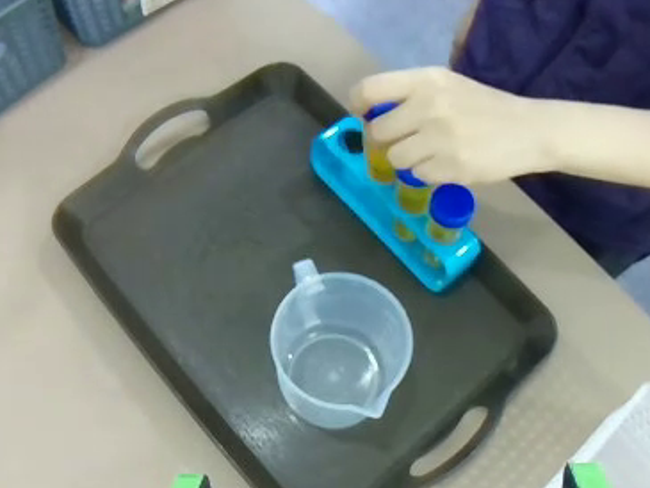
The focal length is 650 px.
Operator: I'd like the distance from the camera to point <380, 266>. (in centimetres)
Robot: Estimated at 57.4cm.
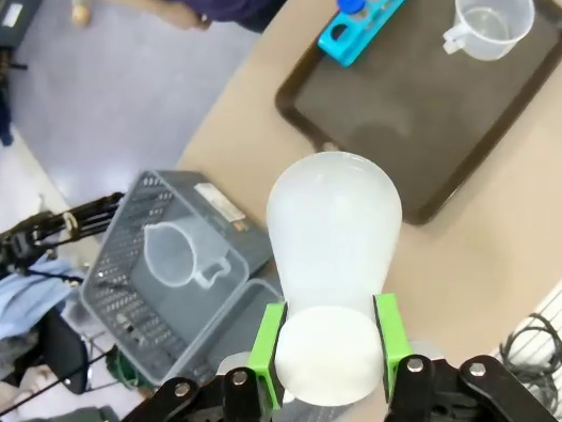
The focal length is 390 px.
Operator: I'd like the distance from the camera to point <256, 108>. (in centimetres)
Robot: Estimated at 59.6cm.
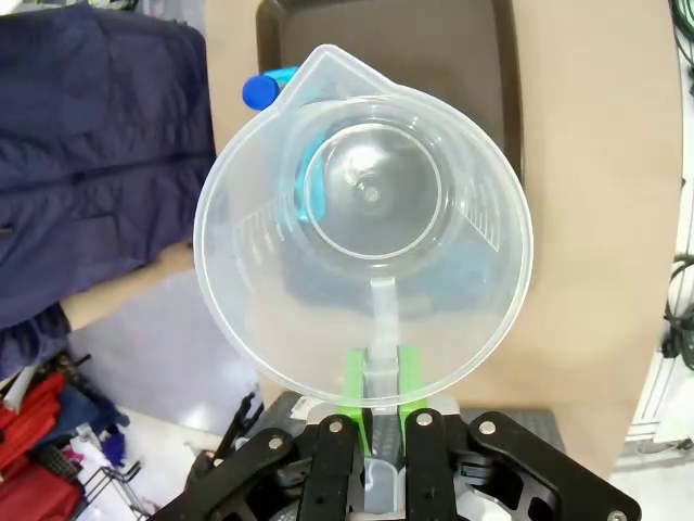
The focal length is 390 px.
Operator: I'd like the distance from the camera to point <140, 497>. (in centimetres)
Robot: Estimated at 277.0cm.
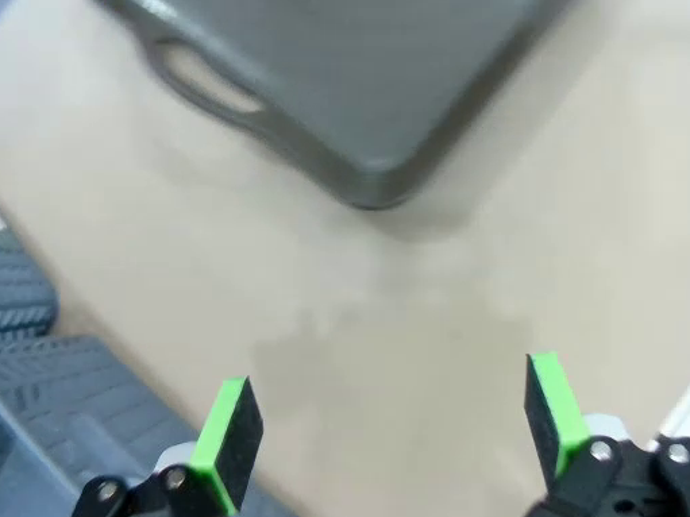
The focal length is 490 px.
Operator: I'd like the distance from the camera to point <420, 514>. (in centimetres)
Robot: Estimated at 27.7cm.
